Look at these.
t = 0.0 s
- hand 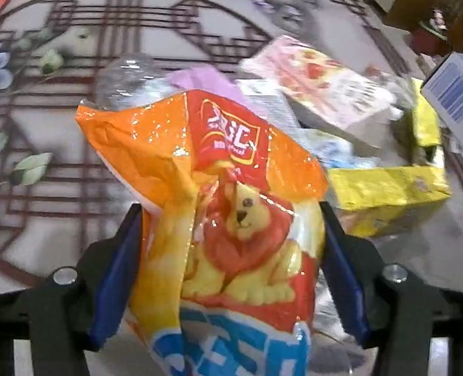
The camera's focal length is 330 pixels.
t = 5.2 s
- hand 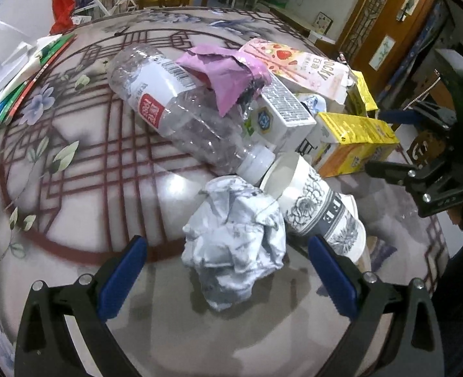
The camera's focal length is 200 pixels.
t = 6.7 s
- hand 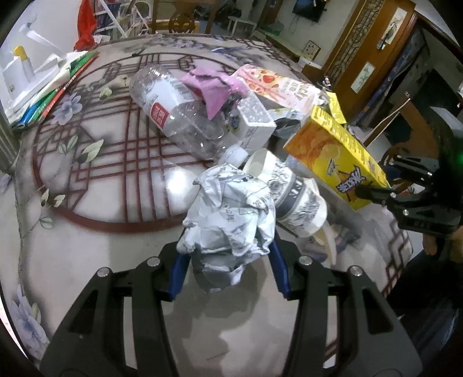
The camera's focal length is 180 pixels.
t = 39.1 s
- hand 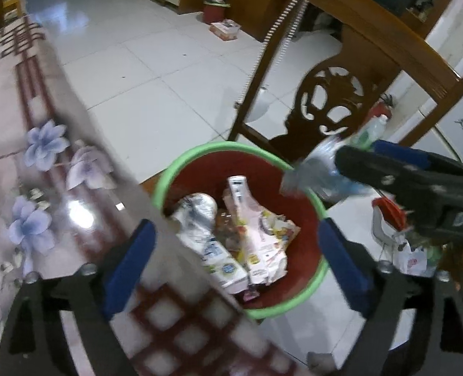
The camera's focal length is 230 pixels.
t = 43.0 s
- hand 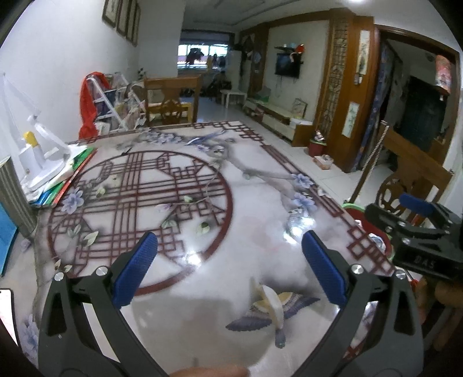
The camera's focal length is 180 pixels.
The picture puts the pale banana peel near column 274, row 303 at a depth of 18.9 cm.
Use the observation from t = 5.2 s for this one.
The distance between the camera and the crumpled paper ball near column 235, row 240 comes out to 9.3 cm.
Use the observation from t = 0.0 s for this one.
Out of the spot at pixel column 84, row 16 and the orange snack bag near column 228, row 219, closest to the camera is the orange snack bag near column 228, row 219.
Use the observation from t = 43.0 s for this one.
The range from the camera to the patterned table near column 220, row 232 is 28.5 cm.
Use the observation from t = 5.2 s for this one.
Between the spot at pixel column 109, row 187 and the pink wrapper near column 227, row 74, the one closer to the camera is the pink wrapper near column 227, row 74.
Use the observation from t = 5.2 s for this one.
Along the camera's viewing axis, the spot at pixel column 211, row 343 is 10.7 cm out.
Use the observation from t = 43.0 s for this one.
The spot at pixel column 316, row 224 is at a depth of 31.2 cm.
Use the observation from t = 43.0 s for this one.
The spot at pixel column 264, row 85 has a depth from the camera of 357.6 cm.
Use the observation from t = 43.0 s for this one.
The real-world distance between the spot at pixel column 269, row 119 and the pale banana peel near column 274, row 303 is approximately 319.7 cm.
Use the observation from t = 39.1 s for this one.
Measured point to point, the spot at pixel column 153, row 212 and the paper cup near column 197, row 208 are 11.5 cm apart.
